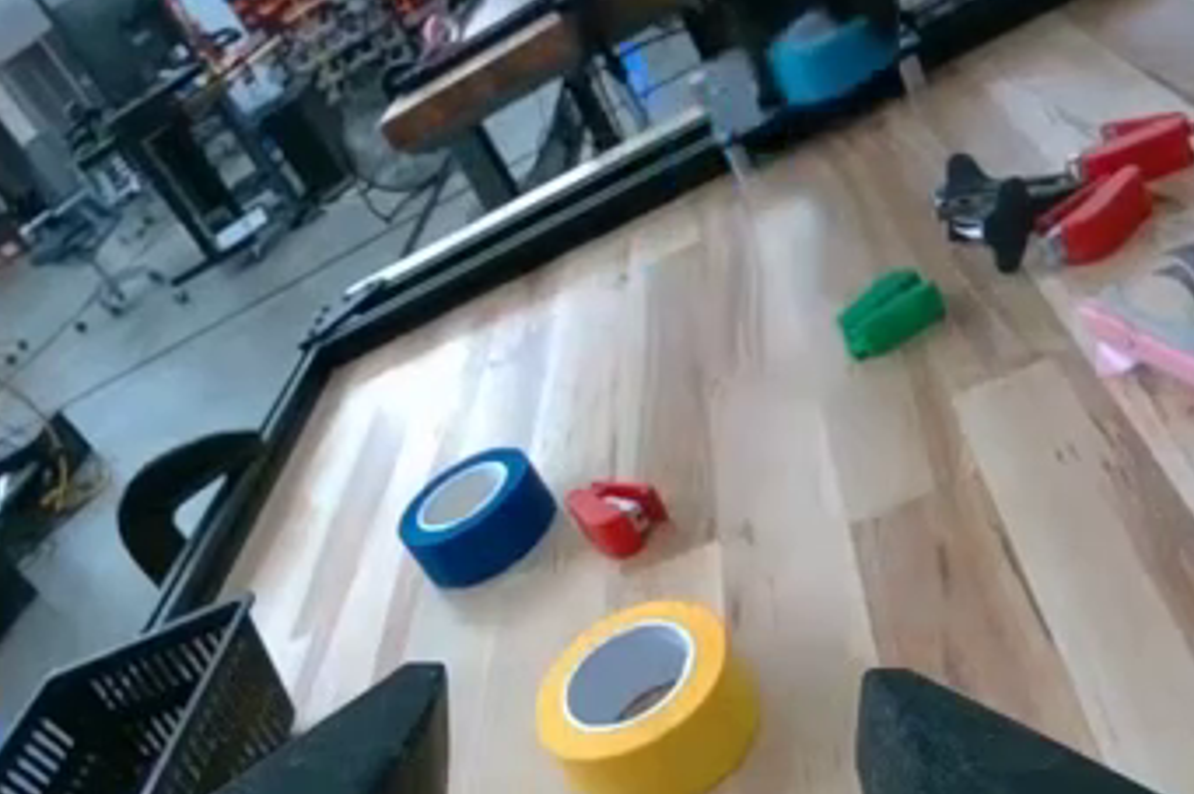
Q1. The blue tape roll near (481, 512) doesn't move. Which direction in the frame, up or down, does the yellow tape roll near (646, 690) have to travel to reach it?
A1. Up.

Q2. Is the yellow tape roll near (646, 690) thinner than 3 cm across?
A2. No.

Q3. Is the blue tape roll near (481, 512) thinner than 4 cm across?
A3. No.

